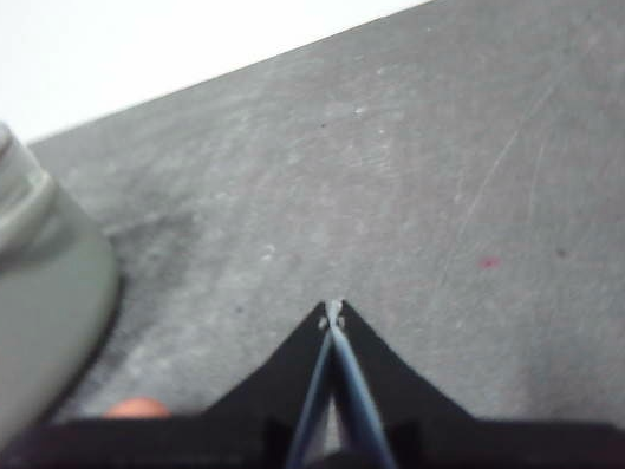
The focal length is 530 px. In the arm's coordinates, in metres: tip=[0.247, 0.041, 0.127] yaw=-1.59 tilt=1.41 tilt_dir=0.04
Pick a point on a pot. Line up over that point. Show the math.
Pot: at (17, 286)
Spot straight below the gripper: below the picture
Error right in the picture: about -0.197 m
Error up in the picture: about 0.130 m
Picture right, in the arm's axes = (cos(yaw), sin(yaw)) = (cos(-1.59), sin(-1.59)) = (-0.019, -1.000)
Picture up, in the arm's axes = (-sin(yaw), cos(yaw)) = (1.000, -0.019)
Move = error right * picture right + error up * picture up = -0.197 * (-0.019, -1.000) + 0.130 * (1.000, -0.019) = (0.134, 0.195) m
Goal = tip + move = (0.247, 0.041) + (0.134, 0.195) = (0.381, 0.236) m
Length of the move = sqrt(0.134^2 + 0.195^2) = 0.237 m
Lined up already (within 0.02 m)? 0.237 >= 0.02, so no
